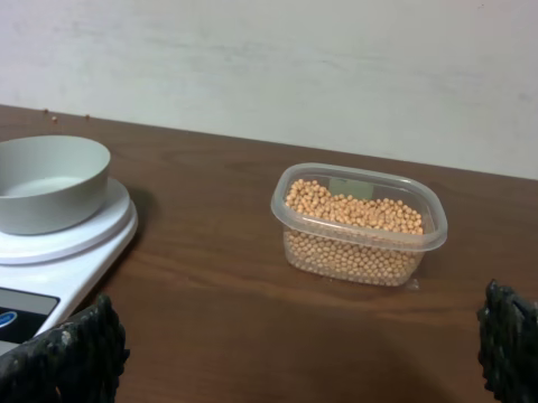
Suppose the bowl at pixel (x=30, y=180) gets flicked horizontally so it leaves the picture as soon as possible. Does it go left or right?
left
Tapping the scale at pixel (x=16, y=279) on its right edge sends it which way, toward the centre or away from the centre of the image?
away from the centre
